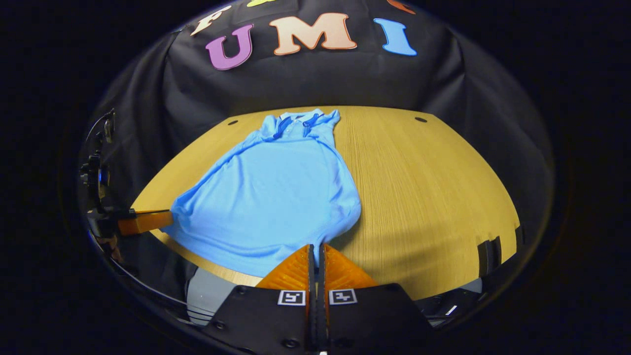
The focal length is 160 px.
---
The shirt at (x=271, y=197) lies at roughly 0.27 m from the camera.
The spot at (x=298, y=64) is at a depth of 0.50 m.
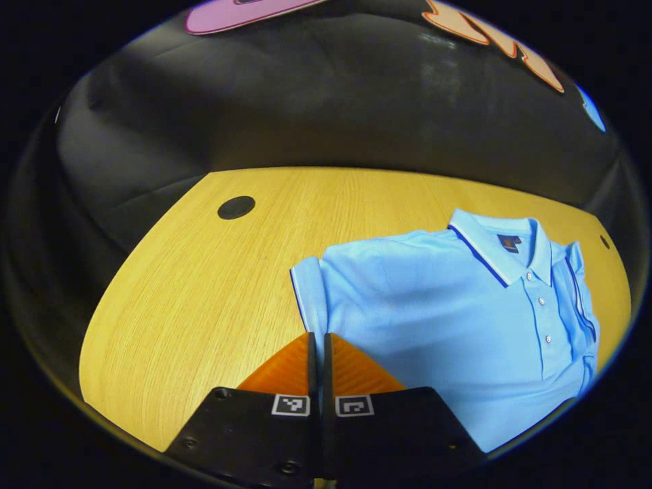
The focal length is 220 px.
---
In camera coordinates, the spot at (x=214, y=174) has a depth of 0.34 m.
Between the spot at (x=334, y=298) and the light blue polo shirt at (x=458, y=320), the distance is 0.11 m.
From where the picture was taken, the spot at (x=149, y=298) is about 0.16 m away.
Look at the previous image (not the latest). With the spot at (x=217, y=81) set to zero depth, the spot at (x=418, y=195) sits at -0.27 m.
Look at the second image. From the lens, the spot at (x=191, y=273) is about 0.18 m away.
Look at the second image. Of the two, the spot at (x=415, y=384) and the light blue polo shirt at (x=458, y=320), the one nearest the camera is the spot at (x=415, y=384).
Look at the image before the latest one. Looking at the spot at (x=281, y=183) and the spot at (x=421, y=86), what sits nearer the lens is the spot at (x=281, y=183).
